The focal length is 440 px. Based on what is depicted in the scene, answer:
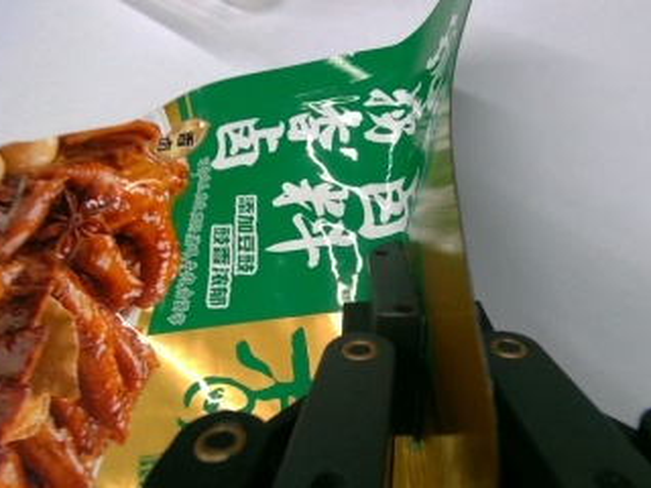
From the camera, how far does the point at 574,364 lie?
0.337 ft

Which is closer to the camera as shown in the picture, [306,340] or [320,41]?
[306,340]

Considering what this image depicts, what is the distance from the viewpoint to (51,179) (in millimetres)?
175

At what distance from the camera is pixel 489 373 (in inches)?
2.50

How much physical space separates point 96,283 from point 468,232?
0.114 m

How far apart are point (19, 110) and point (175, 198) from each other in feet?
0.460

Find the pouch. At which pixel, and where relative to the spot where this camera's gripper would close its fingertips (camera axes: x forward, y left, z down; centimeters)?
(273, 204), offset (2.9, 3.5, -1.9)

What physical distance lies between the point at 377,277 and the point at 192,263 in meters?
0.070

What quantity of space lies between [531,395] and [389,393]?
19mm

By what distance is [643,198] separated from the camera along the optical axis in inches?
4.72

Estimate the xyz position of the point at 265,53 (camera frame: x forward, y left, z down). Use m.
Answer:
(0.207, 0.027, -0.088)

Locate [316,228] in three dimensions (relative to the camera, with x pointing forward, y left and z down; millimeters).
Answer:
(134, 2, -5)

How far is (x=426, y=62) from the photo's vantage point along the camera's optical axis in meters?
0.151

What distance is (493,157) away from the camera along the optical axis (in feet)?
0.464

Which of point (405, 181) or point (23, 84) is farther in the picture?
point (23, 84)

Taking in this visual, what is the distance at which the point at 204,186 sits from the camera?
152 millimetres

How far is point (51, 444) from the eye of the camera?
0.405ft

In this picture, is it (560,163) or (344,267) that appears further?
(560,163)
